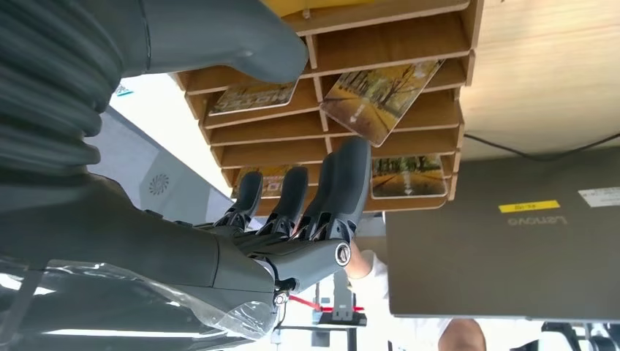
> Of the surface at [439, 306] and the surface at [562, 178], which is a longer way from the camera?
The surface at [562, 178] is further away.
> Tell me if the tilted room key card at [381, 99] is nearer to the camera than 42 cm.
Yep
> I want to know how far the surface at [321, 61] is from the camera. In cm, please.
Estimated at 21.7 cm.
> Depth reading at the surface at [417, 112], in cm?
Roughly 23.8 cm.
> Between the surface at [504, 295] and the surface at [609, 124], which is further from where the shot was taken?
The surface at [609, 124] lies farther out.
> how far is the tilted room key card at [381, 99] from the surface at [474, 104] in real life
In cm, please.
Looks like 20.9 cm.
